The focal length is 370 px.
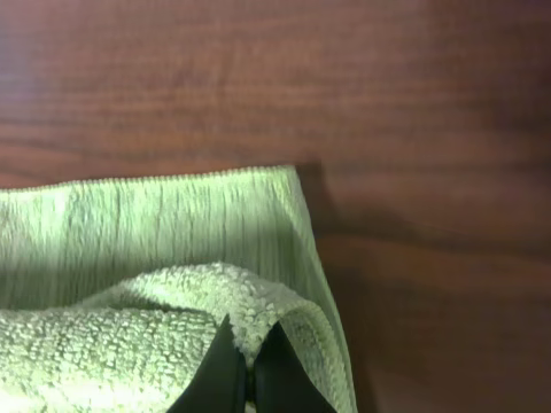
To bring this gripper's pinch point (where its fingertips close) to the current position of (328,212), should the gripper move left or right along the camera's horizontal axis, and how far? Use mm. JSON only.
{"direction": "right", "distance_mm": 29}

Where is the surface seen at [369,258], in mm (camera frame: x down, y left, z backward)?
(20, -35, -144)

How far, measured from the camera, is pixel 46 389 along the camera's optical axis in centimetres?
11.3

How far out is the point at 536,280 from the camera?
13.2 centimetres

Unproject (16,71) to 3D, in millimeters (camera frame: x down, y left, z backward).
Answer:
(-80, 154, -207)

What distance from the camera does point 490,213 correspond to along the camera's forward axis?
141 mm

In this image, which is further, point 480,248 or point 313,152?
point 313,152

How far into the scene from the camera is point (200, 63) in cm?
18.4

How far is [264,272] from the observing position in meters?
0.148

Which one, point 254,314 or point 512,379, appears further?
point 512,379

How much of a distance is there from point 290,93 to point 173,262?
9.1 centimetres

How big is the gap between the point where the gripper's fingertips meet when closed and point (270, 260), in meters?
0.056

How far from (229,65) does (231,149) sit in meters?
0.045

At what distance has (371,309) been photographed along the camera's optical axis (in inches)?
5.45

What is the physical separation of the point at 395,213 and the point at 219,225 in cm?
7.0

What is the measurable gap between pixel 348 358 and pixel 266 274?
42 mm

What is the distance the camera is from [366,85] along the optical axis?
0.538 ft

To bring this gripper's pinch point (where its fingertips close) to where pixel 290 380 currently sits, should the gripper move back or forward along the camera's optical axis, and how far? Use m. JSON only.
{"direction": "back", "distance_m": 0.033}

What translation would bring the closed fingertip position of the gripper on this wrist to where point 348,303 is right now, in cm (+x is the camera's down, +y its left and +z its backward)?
(0.1, -3.5, -4.6)

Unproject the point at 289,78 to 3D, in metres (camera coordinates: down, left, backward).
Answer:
(-0.059, -0.006, -0.172)

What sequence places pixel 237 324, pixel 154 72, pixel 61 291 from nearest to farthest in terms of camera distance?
pixel 237 324 → pixel 61 291 → pixel 154 72

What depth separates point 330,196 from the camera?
153mm

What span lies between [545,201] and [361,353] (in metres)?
0.085

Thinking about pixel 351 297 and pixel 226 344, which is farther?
pixel 351 297

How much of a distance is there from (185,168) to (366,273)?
90 mm

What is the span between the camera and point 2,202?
7.12 inches

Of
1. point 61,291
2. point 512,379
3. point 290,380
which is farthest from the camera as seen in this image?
point 61,291
